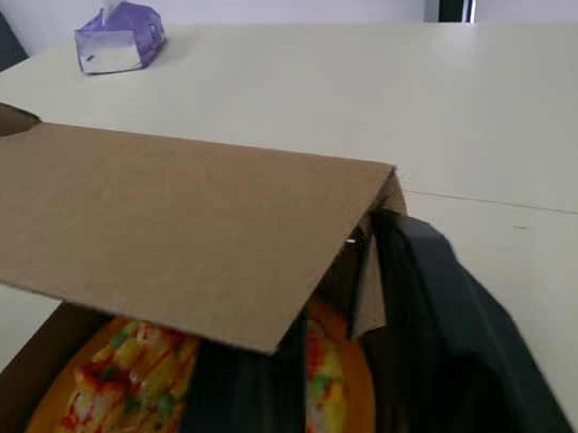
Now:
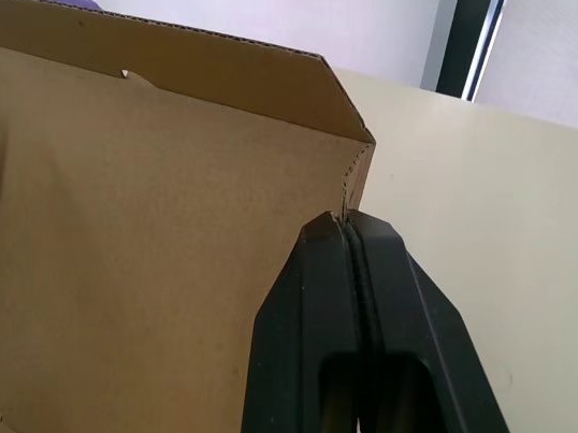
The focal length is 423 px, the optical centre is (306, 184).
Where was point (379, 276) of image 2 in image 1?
on the gripper
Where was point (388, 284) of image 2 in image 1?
on the gripper
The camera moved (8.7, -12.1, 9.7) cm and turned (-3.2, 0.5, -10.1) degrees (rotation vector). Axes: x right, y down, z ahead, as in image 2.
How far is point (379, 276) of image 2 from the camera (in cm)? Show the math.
Same point in image 1: it moves with the camera, so can't triangulate
Depth by eye ≈ 6.8 cm
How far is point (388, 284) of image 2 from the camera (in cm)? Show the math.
Same point in image 1: it moves with the camera, so can't triangulate
Depth by eye ≈ 6.7 cm
